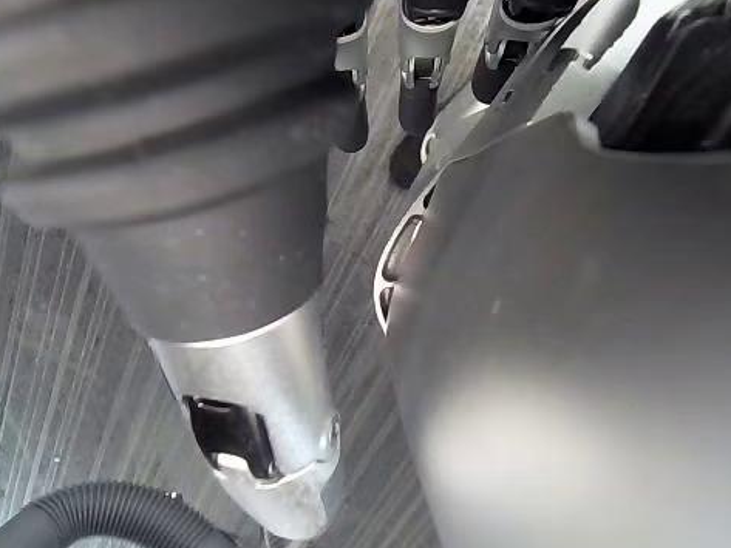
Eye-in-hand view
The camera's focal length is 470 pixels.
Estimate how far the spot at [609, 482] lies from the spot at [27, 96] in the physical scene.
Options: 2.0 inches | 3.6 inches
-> 3.6 inches
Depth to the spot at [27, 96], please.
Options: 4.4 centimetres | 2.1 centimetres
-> 4.4 centimetres
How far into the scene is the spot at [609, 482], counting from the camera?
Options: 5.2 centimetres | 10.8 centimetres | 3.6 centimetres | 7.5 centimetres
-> 7.5 centimetres
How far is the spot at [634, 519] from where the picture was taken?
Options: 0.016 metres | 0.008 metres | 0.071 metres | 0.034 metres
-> 0.071 metres
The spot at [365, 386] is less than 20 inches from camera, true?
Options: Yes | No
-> No
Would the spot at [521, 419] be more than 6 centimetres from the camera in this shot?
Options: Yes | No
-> Yes
